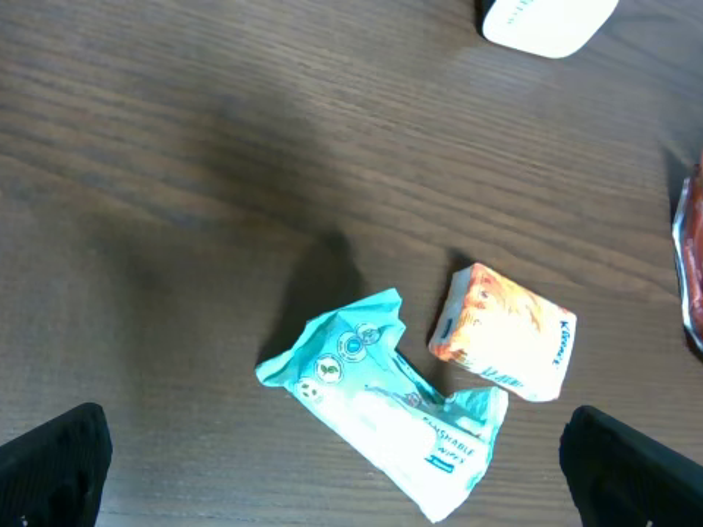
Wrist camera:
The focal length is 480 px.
Distance from the jaw tips to the teal packet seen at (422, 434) along the approach axis, in millimetres?
About 86 mm.
To aim at the teal packet, must I shift up or down in what my camera sees?
Down.
How far do I shift left or right to line up with the teal packet, in millimetres?
40 mm to the right.
